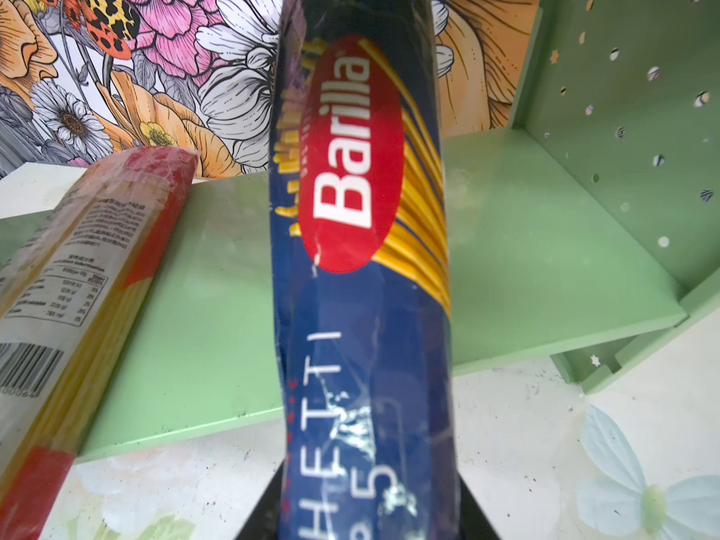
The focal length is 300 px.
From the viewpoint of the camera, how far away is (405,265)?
0.217 feet

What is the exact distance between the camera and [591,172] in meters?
0.211

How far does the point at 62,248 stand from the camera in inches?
6.68

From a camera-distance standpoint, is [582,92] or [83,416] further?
[582,92]

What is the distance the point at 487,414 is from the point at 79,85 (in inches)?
26.74

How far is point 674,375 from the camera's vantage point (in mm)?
253

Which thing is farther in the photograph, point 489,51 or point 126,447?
point 489,51

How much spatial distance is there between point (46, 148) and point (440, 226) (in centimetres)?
83.3

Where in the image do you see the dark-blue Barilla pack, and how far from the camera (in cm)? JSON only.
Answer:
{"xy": [363, 234], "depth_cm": 6.8}

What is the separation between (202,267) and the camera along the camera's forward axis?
203 mm

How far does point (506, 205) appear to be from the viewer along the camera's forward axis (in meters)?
0.214

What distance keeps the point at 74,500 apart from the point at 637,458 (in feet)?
1.450

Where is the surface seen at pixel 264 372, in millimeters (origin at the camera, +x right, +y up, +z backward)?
(-49, -50, -154)

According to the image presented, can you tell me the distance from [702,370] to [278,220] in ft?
1.235

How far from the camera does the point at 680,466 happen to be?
213 mm

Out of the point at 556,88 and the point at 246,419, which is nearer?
the point at 246,419

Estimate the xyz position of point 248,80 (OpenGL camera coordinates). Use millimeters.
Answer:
(-141, 222, -396)

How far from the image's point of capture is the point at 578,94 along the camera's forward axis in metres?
0.212
